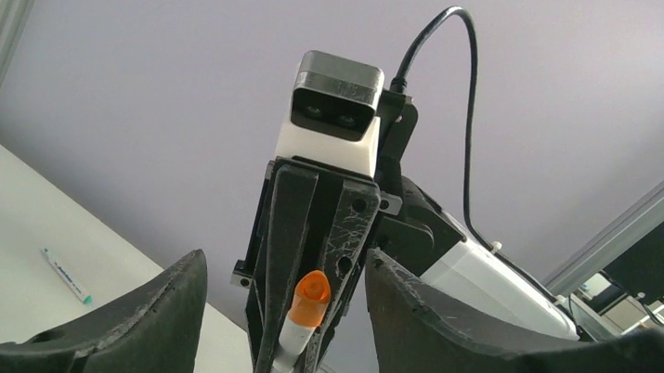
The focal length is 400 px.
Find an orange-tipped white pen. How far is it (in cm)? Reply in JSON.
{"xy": [313, 291], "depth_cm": 14.6}
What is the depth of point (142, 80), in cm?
70.6
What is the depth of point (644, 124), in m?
0.587
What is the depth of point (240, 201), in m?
0.745
